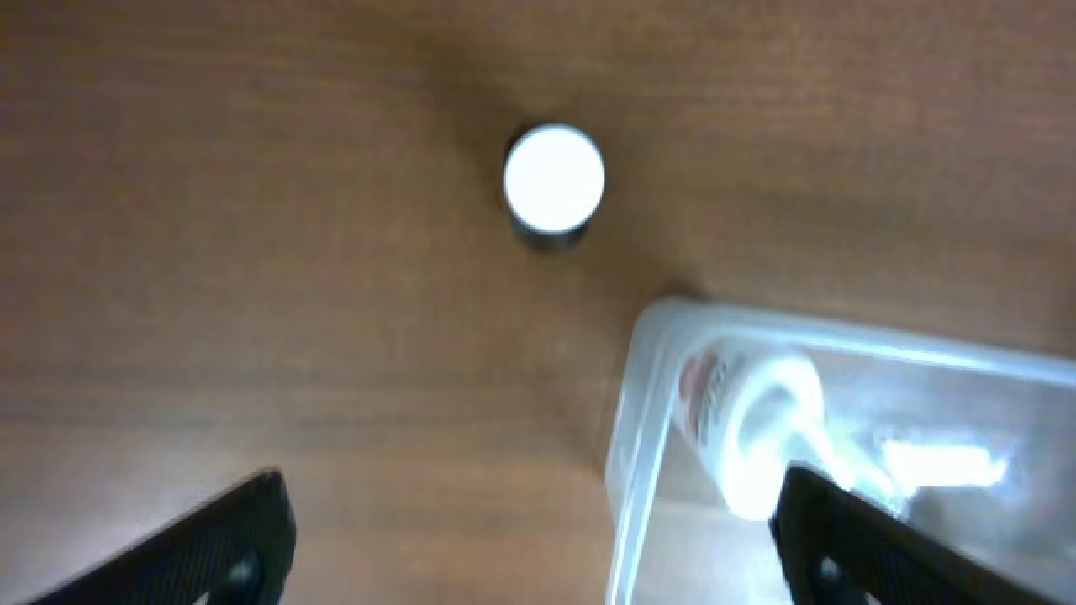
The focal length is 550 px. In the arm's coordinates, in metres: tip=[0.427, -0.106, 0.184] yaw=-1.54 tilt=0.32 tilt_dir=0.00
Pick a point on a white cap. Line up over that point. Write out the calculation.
White cap: pixel (555, 168)
Where the gripper would land: (533, 317)
Offset right in the picture ≈ 0.006 m
Offset up in the picture ≈ 0.064 m
Picture right, in the arm's axes = (cos(yaw), sin(yaw)) = (cos(-1.54), sin(-1.54)) = (0.031, -1.000)
Picture up, in the arm's axes = (-sin(yaw), cos(yaw)) = (1.000, 0.031)
Move = offset right · picture right + offset up · picture up = 0.006 · (0.031, -1.000) + 0.064 · (1.000, 0.031) = (0.064, -0.004) m
Goal = tip + move = (0.427, -0.106) + (0.064, -0.004) = (0.491, -0.110) m
Length of the move = √(0.064² + (-0.004)²) = 0.064 m
Already lined up (within 0.02 m)? 0.064 ≥ 0.02, so no
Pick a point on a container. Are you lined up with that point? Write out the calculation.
Container: pixel (932, 419)
Where the gripper would land: (533, 317)
Offset right in the picture ≈ 0.218 m
Offset up in the picture ≈ -0.054 m
Picture right, in the arm's axes = (cos(yaw), sin(yaw)) = (cos(-1.54), sin(-1.54)) = (0.031, -1.000)
Picture up, in the arm's axes = (-sin(yaw), cos(yaw)) = (1.000, 0.031)
Move = offset right · picture right + offset up · picture up = 0.218 · (0.031, -1.000) + (-0.054) · (1.000, 0.031) = (-0.047, -0.220) m
Goal = tip + move = (0.427, -0.106) + (-0.047, -0.220) = (0.380, -0.326) m
Length of the move = √((-0.047)² + (-0.220)²) = 0.225 m
Lined up (within 0.02 m)? 0.225 ≥ 0.02, so no
